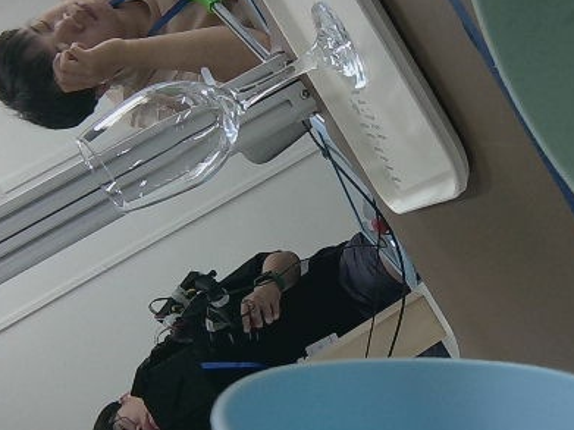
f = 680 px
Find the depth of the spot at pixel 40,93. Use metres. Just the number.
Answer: 1.33
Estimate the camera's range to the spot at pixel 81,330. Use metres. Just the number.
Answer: 2.55
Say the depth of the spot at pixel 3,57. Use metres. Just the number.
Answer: 1.32
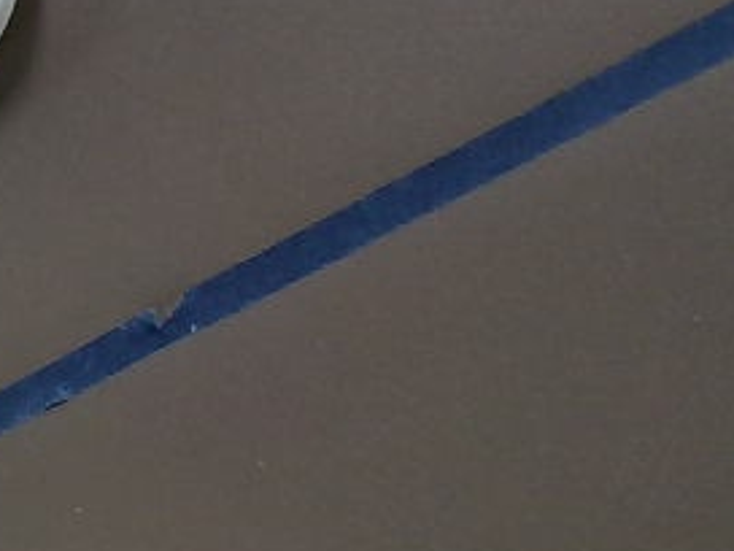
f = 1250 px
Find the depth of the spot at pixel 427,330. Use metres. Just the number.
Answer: 0.27
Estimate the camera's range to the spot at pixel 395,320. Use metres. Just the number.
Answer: 0.28
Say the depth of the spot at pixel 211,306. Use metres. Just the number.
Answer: 0.29
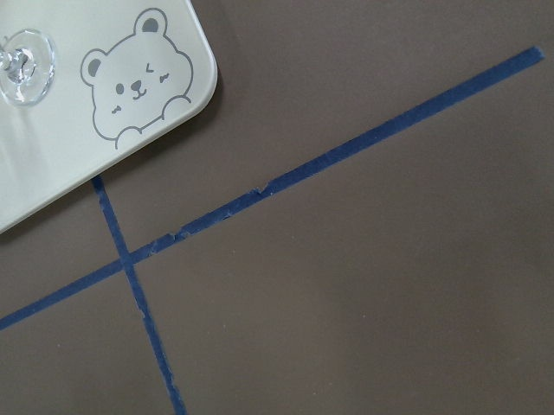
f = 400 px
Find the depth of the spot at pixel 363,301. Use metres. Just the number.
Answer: 0.27
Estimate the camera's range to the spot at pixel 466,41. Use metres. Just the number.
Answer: 0.25
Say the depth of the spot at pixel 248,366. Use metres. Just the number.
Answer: 0.29
